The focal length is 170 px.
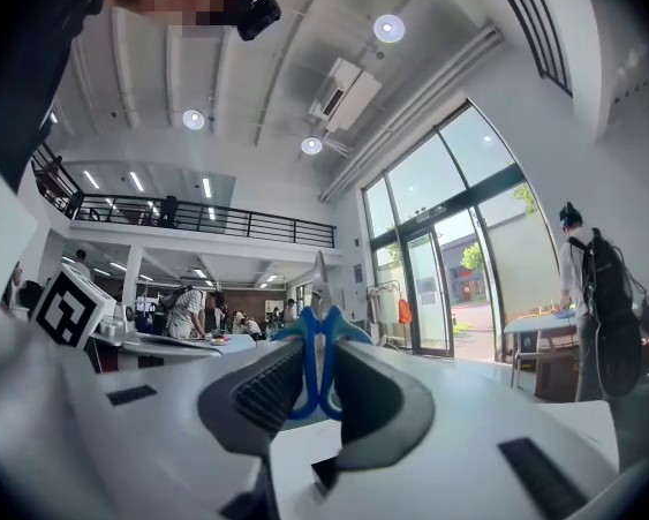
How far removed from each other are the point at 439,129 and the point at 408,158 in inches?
38.27

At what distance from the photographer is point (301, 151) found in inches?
199.34

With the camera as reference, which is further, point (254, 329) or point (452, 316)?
point (254, 329)

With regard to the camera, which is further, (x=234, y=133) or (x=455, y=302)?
(x=234, y=133)

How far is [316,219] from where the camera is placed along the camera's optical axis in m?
5.25

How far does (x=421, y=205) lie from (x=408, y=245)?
86.8 cm

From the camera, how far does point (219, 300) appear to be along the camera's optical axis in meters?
1.91

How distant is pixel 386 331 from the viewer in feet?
12.10

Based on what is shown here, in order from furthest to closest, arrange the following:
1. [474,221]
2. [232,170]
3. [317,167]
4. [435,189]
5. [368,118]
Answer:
[317,167]
[232,170]
[368,118]
[435,189]
[474,221]

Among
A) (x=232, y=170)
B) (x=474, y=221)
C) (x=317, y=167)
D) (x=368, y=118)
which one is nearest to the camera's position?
(x=474, y=221)

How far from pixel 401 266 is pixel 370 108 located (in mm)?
4157

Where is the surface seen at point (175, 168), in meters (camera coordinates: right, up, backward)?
(-5.095, 3.096, -4.410)

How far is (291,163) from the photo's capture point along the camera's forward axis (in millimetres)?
5368

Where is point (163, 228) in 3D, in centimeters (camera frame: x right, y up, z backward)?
(-371.4, 69.7, -309.4)

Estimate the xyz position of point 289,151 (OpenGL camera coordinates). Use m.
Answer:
(-1.124, 3.530, -5.023)

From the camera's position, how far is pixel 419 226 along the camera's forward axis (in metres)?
3.23

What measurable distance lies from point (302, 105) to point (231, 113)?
6.570 feet

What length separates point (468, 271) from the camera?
2.39 meters

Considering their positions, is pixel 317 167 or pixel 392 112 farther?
pixel 317 167

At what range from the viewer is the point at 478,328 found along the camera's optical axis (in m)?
2.13

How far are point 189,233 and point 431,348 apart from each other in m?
5.60

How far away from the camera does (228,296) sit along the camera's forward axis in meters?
6.12

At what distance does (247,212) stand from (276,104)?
302.1cm
